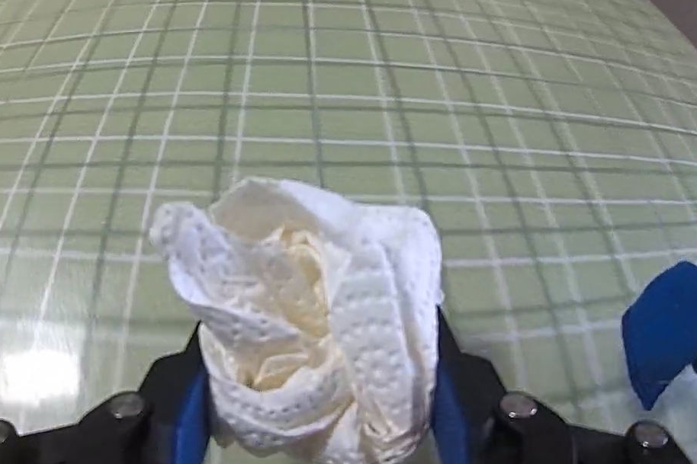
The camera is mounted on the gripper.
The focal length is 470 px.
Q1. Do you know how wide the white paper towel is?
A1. ~0.051 metres

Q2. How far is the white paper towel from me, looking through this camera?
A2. ~0.101 metres

